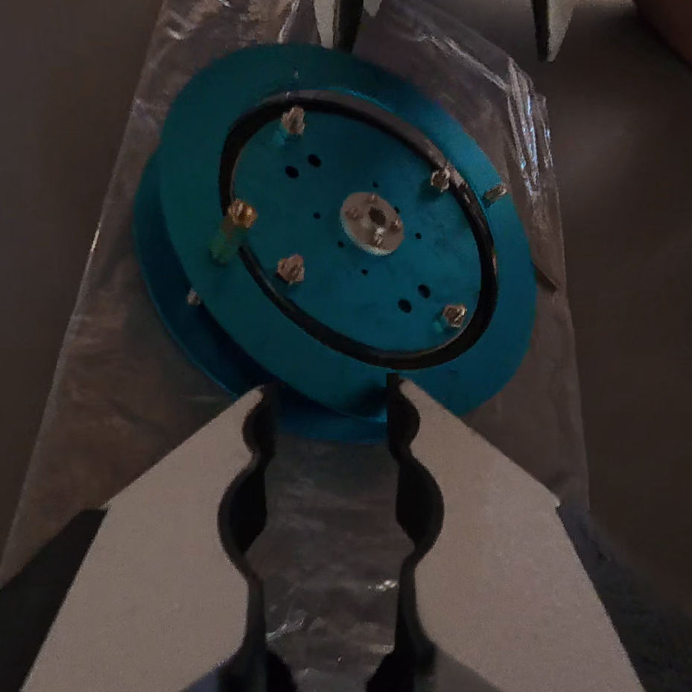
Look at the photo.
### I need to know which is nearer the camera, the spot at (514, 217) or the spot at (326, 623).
The spot at (326, 623)

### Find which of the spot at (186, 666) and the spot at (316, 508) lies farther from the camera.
The spot at (316, 508)

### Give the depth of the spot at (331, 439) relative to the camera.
About 16.1 cm

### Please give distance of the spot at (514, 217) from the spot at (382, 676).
About 15.3 cm

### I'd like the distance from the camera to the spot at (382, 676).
About 14.4 cm

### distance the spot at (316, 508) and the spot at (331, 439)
About 2.0 cm

